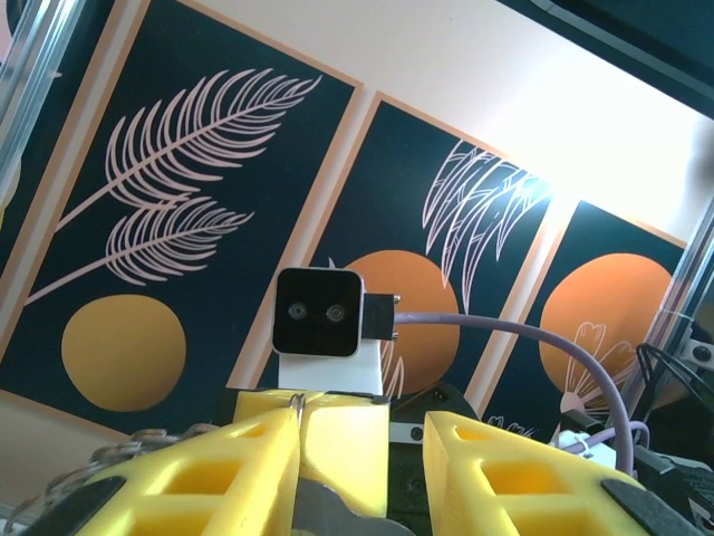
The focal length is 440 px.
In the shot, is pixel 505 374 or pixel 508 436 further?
pixel 505 374

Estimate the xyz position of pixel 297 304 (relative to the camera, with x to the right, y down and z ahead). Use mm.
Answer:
(-27, 16, 210)

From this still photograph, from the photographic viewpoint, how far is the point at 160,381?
65.6 cm

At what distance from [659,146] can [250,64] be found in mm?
649

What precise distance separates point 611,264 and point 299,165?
20.47 inches

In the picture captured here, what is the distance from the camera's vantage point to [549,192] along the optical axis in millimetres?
687

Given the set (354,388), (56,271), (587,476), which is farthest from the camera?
(56,271)

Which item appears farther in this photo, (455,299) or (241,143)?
(455,299)

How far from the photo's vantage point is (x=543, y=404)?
0.716m

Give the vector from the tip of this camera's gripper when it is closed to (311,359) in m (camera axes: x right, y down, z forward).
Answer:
(-0.022, 0.008, 0.117)

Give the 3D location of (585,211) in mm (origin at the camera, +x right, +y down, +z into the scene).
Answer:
(365, -93, 696)

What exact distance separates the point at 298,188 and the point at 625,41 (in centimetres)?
215.3

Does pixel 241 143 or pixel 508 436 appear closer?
pixel 508 436

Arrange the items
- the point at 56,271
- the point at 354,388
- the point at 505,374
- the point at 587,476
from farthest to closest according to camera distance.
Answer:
the point at 505,374 > the point at 56,271 > the point at 354,388 > the point at 587,476

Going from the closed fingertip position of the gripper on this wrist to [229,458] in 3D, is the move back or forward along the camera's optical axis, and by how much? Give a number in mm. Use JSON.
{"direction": "back", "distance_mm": 22}

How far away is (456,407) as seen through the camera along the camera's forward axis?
271mm

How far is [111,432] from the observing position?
2.144ft

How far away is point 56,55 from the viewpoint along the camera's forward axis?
1.961ft

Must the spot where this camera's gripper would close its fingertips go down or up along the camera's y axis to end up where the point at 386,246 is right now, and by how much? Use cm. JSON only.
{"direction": "up", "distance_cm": 7.1}

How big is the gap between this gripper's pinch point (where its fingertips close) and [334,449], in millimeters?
25

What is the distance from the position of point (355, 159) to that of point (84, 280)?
43.3 cm

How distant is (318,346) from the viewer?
0.208 m

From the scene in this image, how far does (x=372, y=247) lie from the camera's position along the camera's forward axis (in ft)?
2.195

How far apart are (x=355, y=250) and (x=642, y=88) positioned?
520 mm

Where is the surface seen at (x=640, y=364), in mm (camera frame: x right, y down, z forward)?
(421, 138, 643)

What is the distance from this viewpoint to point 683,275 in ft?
2.327

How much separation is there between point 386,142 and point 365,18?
18.1 centimetres
